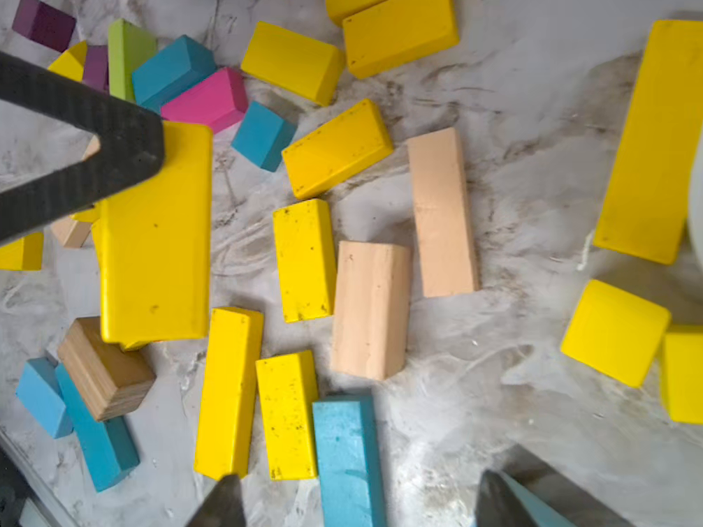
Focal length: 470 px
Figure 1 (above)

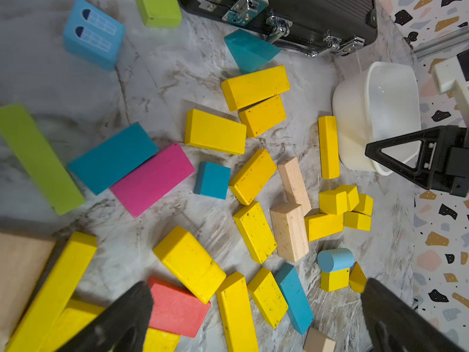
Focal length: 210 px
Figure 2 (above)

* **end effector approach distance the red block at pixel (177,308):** 4.9 cm
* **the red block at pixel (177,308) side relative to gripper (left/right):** Left
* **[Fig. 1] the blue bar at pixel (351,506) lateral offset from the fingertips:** Left 0.6 cm
